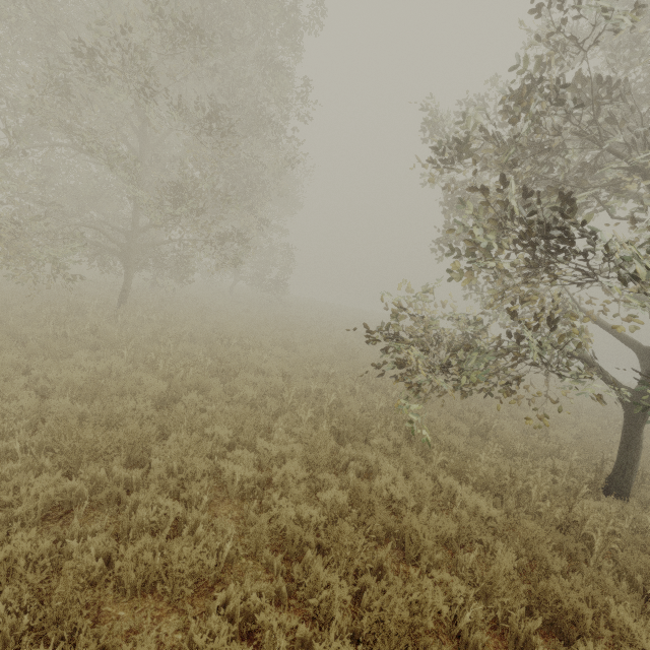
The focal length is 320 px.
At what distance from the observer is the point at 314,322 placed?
74.1 ft

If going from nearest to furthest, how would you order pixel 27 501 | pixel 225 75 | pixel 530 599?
1. pixel 27 501
2. pixel 530 599
3. pixel 225 75

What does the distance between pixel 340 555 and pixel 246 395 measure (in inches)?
183

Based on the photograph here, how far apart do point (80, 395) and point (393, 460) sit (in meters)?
6.55

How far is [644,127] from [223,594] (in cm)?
877

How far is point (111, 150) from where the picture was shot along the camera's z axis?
8.99 m

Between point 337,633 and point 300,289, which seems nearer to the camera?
point 337,633

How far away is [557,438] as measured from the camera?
1029 centimetres

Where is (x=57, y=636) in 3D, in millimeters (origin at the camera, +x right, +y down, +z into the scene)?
(-2281, 2653, 2770)

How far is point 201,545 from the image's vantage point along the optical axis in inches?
144

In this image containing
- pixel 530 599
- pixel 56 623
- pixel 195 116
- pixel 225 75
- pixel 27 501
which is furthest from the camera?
pixel 225 75

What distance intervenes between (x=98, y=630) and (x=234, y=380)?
19.9 feet

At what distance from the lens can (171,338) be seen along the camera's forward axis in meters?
10.4

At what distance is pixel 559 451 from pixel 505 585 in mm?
6547

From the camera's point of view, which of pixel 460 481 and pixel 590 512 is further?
pixel 460 481

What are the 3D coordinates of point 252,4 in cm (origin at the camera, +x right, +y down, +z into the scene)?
(-233, -1026, 1041)

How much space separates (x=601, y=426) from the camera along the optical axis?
13.0 meters

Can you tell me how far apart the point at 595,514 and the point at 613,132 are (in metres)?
9.36

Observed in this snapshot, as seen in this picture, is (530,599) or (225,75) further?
(225,75)

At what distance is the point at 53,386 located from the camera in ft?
21.5

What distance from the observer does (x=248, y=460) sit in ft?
18.5

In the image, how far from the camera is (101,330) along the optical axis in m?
10.4
